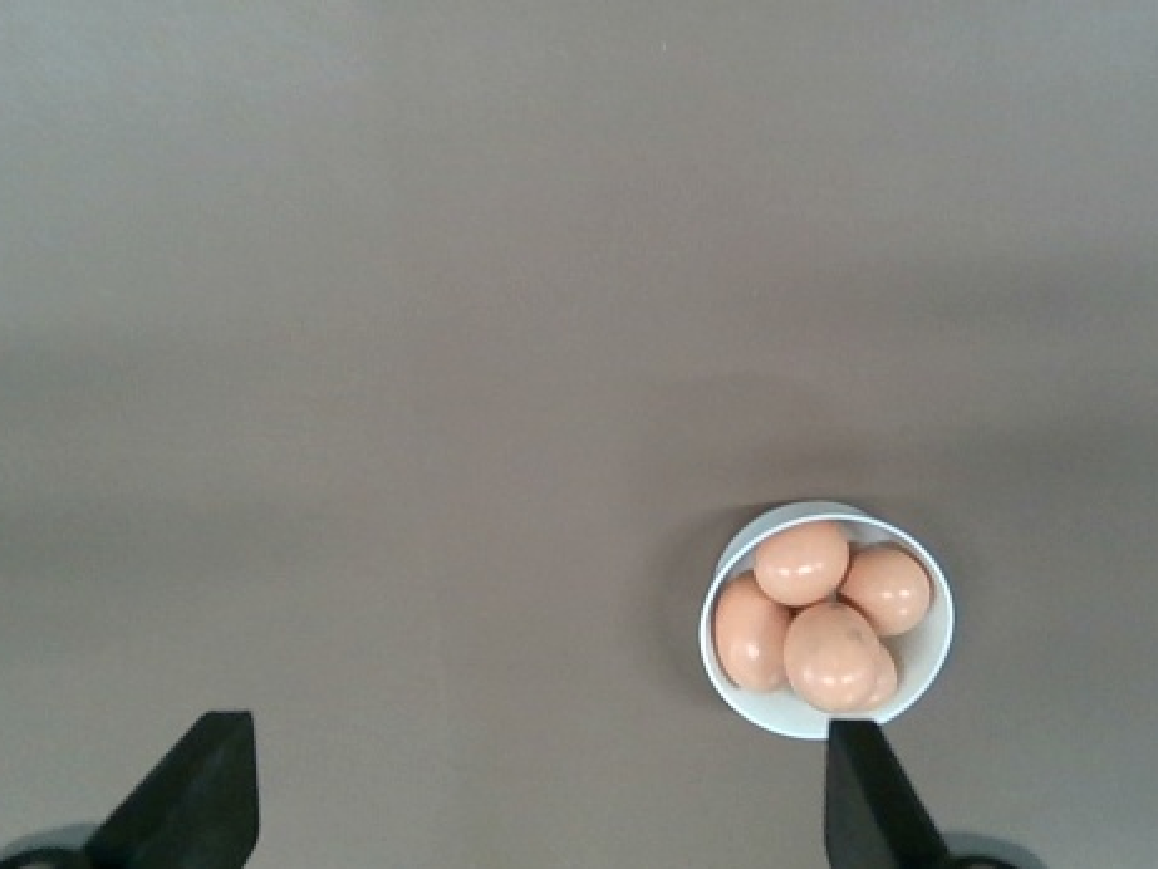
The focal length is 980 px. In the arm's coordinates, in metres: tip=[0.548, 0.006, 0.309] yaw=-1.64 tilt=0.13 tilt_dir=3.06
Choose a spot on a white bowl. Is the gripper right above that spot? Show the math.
White bowl: pixel (777, 709)
Going straight down, the gripper lands at: (585, 353)
Offset right in the image: about 0.090 m
Offset up in the image: about -0.167 m
Image right, in the arm's axes = (cos(yaw), sin(yaw)) = (cos(-1.64), sin(-1.64)) = (-0.069, -0.998)
Image up, in the arm's axes = (-sin(yaw), cos(yaw)) = (0.998, -0.069)
Move = offset right * image right + offset up * image up = 0.090 * (-0.069, -0.998) + (-0.167) * (0.998, -0.069) = (-0.173, -0.078) m
Target = tip + move = (0.548, 0.006) + (-0.173, -0.078) = (0.375, -0.072) m
Length of the move = sqrt((-0.173)^2 + (-0.078)^2) = 0.190 m
Lined up (within 0.02 m)? 0.190 >= 0.02, so no
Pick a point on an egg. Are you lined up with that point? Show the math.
Egg: pixel (800, 563)
Going straight down, the gripper lands at: (585, 353)
Offset right in the image: about 0.095 m
Offset up in the image: about -0.089 m
Image right, in the arm's axes = (cos(yaw), sin(yaw)) = (cos(-1.64), sin(-1.64)) = (-0.069, -0.998)
Image up, in the arm's axes = (-sin(yaw), cos(yaw)) = (0.998, -0.069)
Move = offset right * image right + offset up * image up = 0.095 * (-0.069, -0.998) + (-0.089) * (0.998, -0.069) = (-0.095, -0.089) m
Target = tip + move = (0.548, 0.006) + (-0.095, -0.089) = (0.453, -0.083) m
Length of the move = sqrt((-0.095)^2 + (-0.089)^2) = 0.130 m
Lined up (within 0.02 m)? 0.130 >= 0.02, so no
